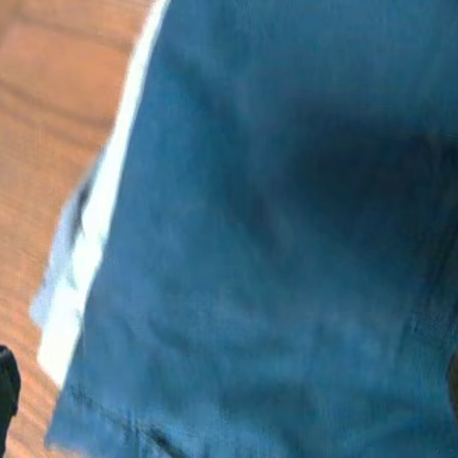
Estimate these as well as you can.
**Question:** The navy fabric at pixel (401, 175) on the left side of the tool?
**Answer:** No.

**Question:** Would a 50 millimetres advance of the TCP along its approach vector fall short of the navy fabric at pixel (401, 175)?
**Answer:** Yes.

